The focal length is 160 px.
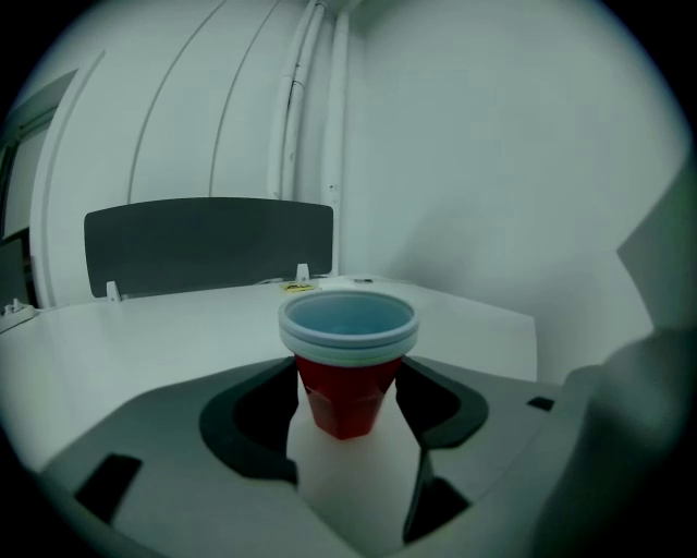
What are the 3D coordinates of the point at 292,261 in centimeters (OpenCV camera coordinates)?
(-17.5, -5.6, 50.0)

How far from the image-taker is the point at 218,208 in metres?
0.347

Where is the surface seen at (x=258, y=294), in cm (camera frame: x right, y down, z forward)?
(-22.5, 4.0, 38.2)

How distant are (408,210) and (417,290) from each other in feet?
1.036

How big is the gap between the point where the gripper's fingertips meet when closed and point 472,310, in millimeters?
346

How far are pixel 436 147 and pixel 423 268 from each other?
446 millimetres

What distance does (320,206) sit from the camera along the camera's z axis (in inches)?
20.10

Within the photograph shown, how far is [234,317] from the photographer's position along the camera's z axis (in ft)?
0.855

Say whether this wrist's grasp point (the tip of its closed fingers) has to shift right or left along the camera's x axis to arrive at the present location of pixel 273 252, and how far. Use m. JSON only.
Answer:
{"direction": "left", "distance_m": 0.229}

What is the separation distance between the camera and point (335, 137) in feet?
1.738

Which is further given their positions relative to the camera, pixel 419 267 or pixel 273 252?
pixel 419 267

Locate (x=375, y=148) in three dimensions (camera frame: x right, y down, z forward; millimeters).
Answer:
(127, -617, 657)

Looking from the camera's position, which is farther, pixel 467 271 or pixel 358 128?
pixel 358 128

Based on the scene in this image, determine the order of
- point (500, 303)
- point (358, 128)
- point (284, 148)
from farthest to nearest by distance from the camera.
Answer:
point (358, 128), point (284, 148), point (500, 303)

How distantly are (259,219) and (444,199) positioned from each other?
1.901 feet

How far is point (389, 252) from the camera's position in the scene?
2.229ft

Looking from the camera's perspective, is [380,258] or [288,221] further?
[380,258]

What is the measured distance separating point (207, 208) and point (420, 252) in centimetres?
67.7

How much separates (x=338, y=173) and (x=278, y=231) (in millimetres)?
325

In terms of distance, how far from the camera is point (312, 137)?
0.551m

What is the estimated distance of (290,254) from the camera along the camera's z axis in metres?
0.490

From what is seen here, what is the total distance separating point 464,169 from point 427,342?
21.11 inches

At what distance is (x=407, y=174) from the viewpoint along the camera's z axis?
22.04 inches

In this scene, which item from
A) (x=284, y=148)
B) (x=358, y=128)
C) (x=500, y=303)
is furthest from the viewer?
(x=358, y=128)

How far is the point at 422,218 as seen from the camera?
54.6 centimetres

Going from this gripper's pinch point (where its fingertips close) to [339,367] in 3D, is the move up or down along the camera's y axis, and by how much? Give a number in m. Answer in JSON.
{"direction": "up", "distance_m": 0.019}

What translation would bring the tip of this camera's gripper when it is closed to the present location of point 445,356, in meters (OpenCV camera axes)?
(0.119, 0.049, 0.075)
